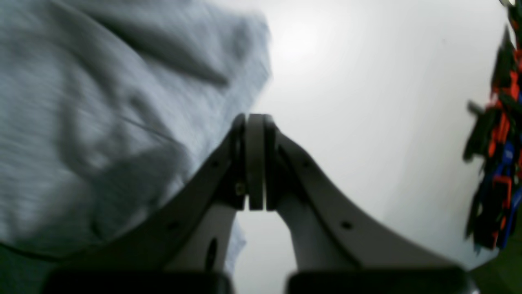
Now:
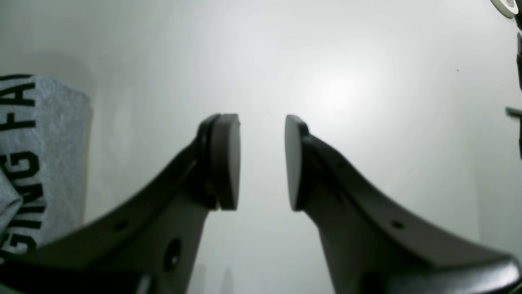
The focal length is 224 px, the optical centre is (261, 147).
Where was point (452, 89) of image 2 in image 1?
[437, 65]
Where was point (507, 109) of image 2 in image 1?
[469, 103]
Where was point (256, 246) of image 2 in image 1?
hidden
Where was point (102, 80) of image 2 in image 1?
out of view
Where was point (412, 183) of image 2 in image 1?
[362, 170]
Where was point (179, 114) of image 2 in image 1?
out of view
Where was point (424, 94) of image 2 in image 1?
[410, 63]
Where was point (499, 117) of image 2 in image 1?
[459, 110]
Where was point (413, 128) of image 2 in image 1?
[385, 104]
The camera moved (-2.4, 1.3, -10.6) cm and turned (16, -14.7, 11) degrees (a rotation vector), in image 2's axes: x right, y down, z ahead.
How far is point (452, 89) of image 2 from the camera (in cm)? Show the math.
Same point in image 1: (437, 65)
Lens distortion: small
Without the rotation = (437, 65) rotated by (-16, 14.7, -11) degrees = (512, 76)
Shift in x = 512 - 452 = 60 px
Pixels from centre = 512 - 261 = 251 px
Depth = (focal length × move right - pixels from centre × move ahead) / shift = (224 × (-2.4) - 251 × (-10.6)) / 60 = (-537.6 - (-2660.6)) / 60 = 2123 / 60 = 35.4 cm
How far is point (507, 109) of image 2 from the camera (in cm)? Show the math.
Same point in image 1: (469, 103)
Lens distortion: too large to triangulate
Depth ≈ 37.6 cm
